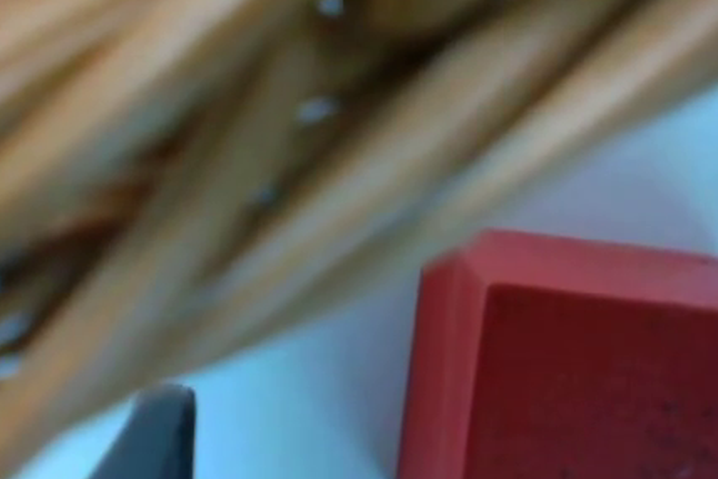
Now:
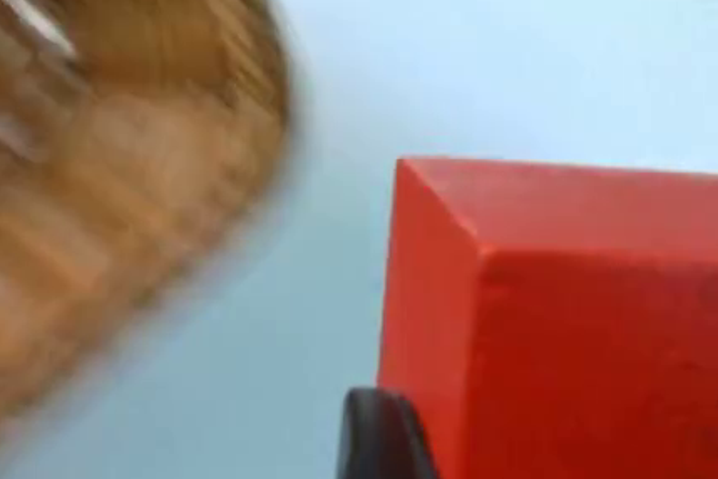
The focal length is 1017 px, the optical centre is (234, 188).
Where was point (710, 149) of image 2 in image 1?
out of view
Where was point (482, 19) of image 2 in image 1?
out of view
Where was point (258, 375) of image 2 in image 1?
out of view
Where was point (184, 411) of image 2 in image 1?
out of view
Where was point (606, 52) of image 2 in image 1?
out of view
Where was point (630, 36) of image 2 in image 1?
out of view
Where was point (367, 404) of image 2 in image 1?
on the gripper
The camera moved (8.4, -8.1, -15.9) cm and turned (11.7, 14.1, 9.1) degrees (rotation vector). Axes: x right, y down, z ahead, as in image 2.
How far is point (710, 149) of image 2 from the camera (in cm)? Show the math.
Match in image 1: out of view, so can't triangulate
Depth by eye ≈ 40.5 cm
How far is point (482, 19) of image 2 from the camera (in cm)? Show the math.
Match in image 1: out of view, so can't triangulate
Depth by eye ≈ 38.9 cm
